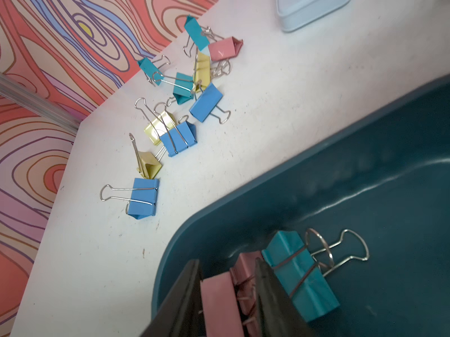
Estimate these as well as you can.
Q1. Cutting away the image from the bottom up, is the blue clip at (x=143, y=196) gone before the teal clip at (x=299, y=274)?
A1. no

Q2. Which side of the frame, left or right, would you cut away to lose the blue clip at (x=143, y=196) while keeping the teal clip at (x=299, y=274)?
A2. left

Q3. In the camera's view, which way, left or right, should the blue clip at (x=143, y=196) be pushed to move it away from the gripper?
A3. left

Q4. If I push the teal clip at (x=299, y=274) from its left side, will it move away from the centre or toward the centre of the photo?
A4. away from the centre

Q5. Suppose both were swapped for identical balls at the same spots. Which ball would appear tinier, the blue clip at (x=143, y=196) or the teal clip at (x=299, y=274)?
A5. the blue clip

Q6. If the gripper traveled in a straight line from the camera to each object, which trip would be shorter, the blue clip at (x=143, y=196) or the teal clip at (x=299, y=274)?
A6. the teal clip

